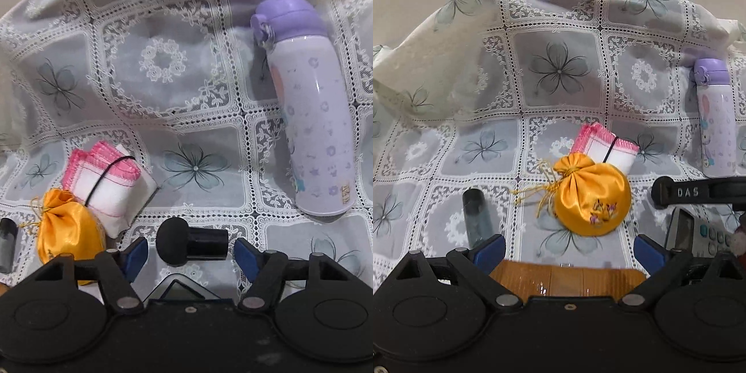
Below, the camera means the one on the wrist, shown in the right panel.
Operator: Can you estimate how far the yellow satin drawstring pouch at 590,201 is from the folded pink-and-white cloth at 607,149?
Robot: about 78 millimeters
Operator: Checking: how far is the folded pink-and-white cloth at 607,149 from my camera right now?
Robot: about 248 millimeters
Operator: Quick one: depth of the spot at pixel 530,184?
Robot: about 269 millimeters
